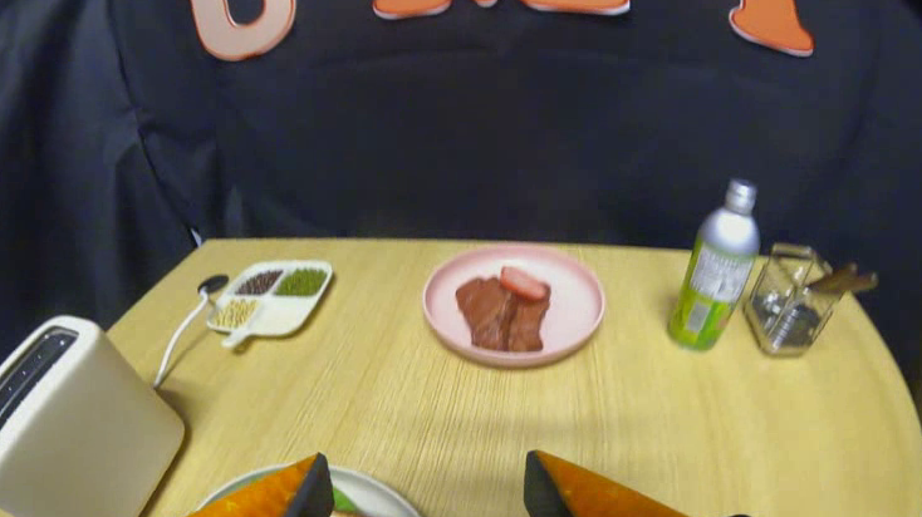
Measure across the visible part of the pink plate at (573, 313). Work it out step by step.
Physical size ≈ 20.6 cm
Edges: (423, 305), (604, 305)
Size in pixels = 604 - 423 = 181 px
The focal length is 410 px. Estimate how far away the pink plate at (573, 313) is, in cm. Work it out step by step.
Distance from the camera = focal length · physical size / size in pixels = 410 · 20.6 / 181 = 46.7 cm
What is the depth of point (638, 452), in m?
0.285
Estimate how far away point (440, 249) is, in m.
0.619
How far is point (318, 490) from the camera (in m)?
0.121
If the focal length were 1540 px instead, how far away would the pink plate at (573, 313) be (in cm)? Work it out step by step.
Distance from the camera = focal length · physical size / size in pixels = 1540 · 20.6 / 181 = 175.3 cm
